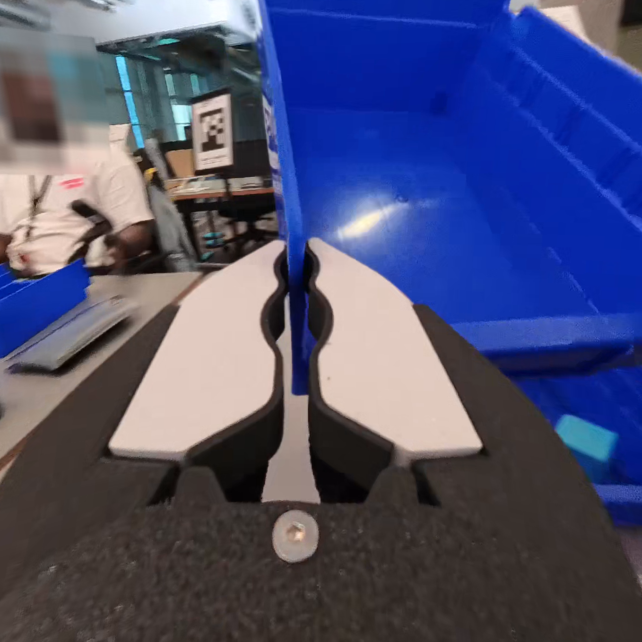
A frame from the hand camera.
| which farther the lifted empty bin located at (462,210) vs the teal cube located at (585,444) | teal cube |
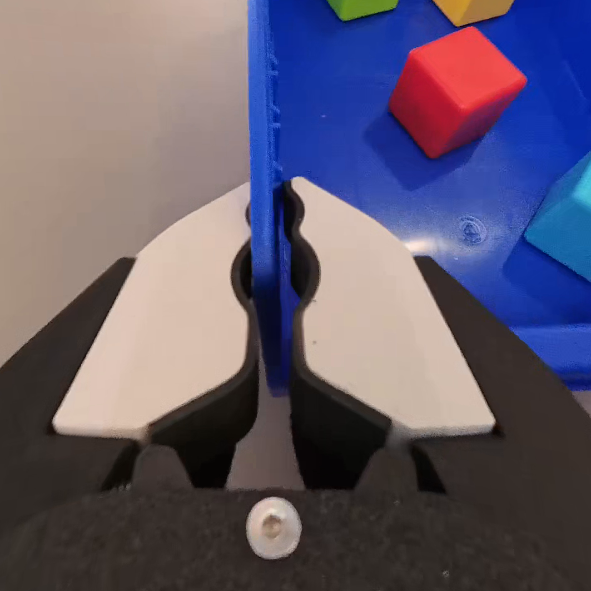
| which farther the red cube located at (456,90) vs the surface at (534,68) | surface at (534,68) |
